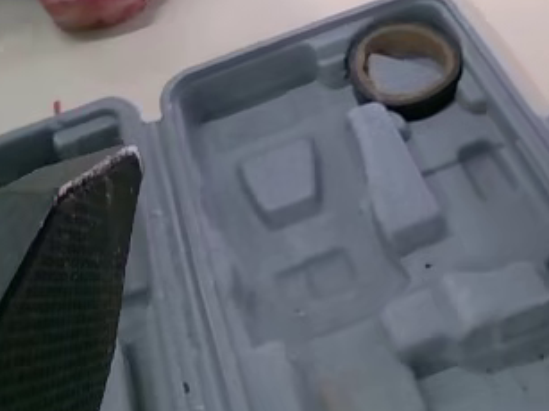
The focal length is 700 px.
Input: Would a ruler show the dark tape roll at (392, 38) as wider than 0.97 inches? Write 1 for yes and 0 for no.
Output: 1
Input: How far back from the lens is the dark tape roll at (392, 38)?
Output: 10.8 inches
